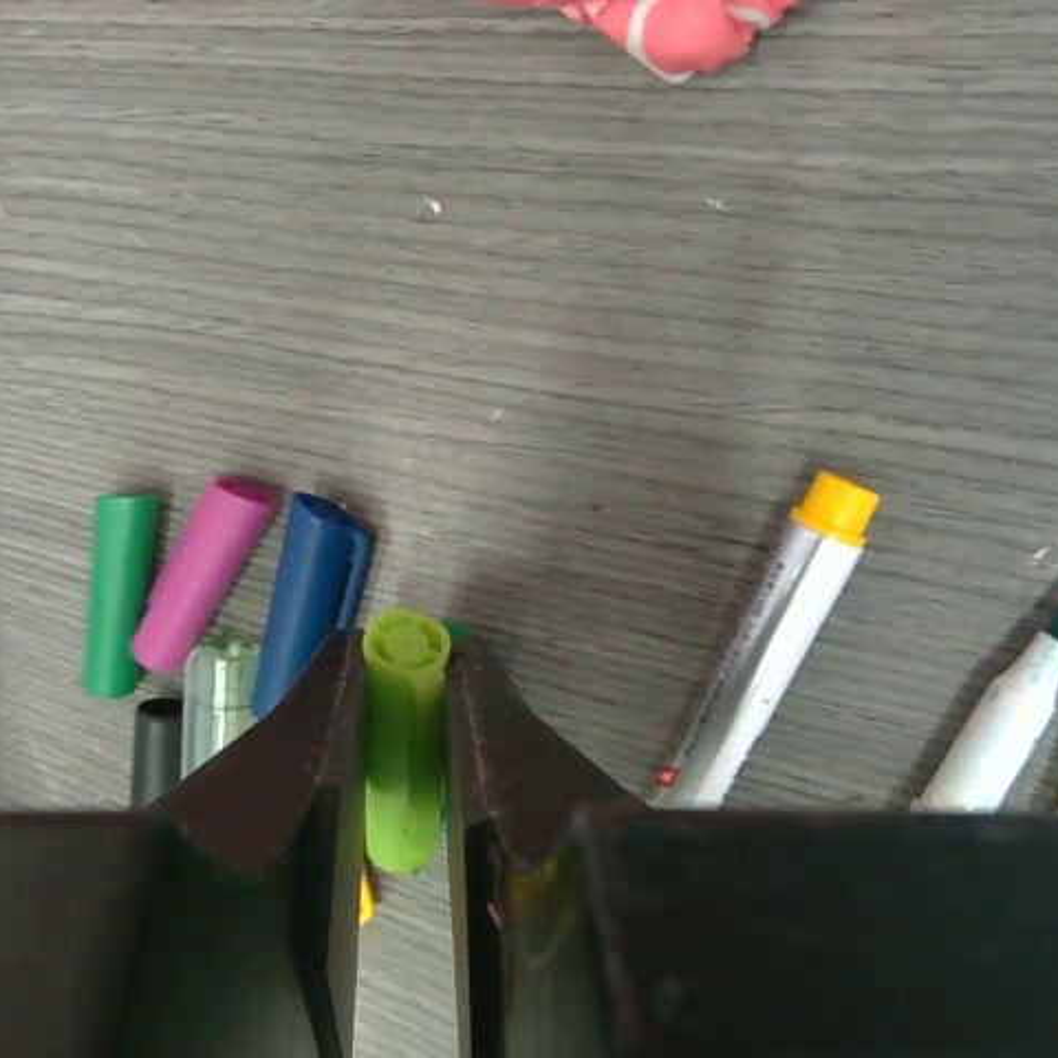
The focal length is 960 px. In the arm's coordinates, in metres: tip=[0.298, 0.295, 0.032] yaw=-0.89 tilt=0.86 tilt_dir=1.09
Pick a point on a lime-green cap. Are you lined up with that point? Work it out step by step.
Lime-green cap: at (404, 739)
Where the gripper would land if lowered vertically: (447, 636)
Error right in the image ≈ 0.010 m, after correcting for the viewing angle (in raw pixels, the point is left of the landing spot)
Error up in the image ≈ -0.005 m
Image right, in the arm's axes = (cos(yaw), sin(yaw)) = (cos(-0.89), sin(-0.89)) = (0.629, -0.777)
Image up, in the arm's axes = (-sin(yaw), cos(yaw)) = (0.777, 0.629)
Move = error right × image right + error up × image up = 0.010 × (0.629, -0.777) + (-0.005) × (0.777, 0.629) = (0.002, -0.011) m
Target = tip + move = (0.298, 0.295) + (0.002, -0.011) = (0.300, 0.284) m
Distance to move = √(0.002² + (-0.011)²) = 0.011 m
Lined up (within 0.02 m)? 0.011 < 0.02, so yes
